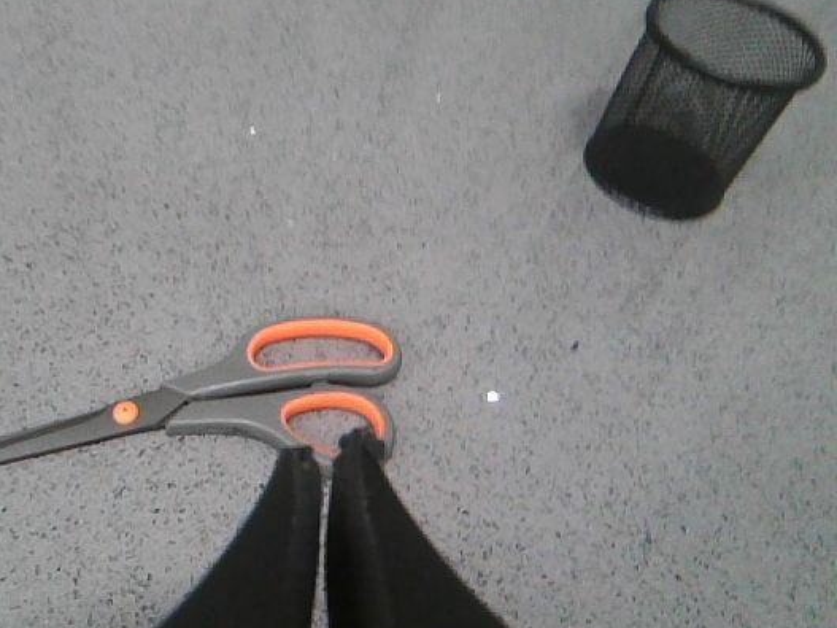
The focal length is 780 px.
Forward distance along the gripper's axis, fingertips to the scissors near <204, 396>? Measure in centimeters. 19.5
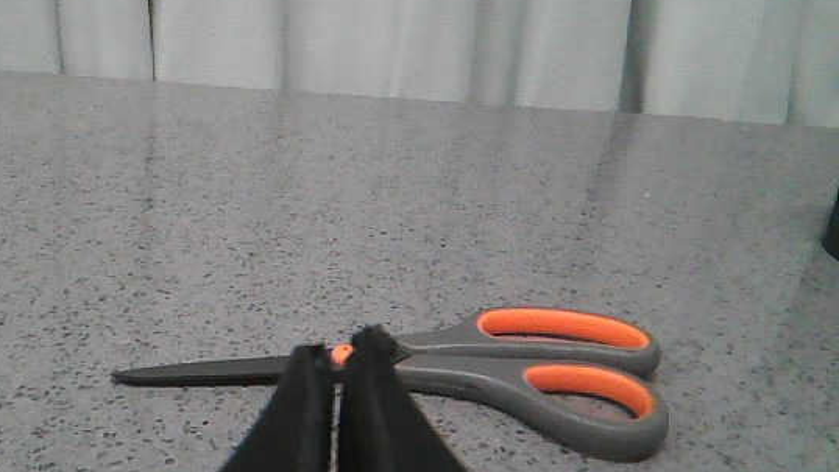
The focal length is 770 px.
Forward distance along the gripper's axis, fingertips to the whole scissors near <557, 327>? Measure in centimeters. 17.3
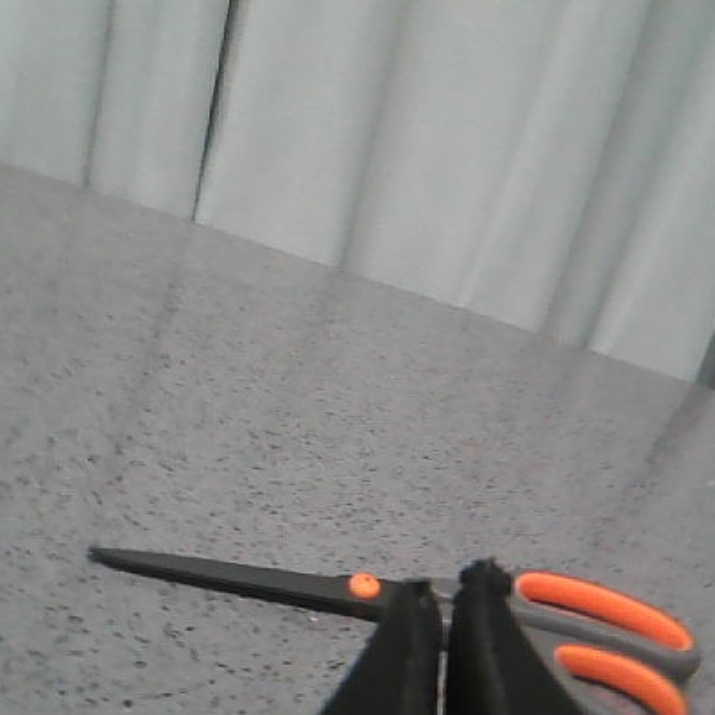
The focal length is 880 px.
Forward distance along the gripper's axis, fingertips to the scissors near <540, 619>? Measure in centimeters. 15.1
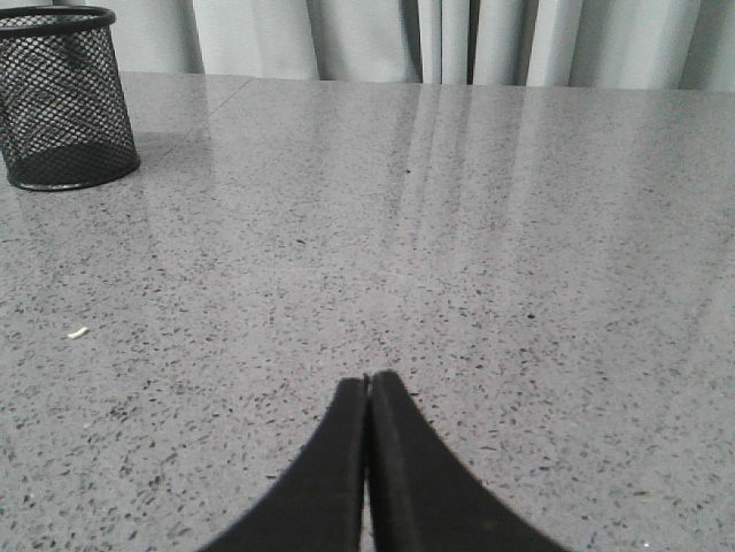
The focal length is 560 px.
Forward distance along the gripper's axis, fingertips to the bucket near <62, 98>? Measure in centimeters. 25.5
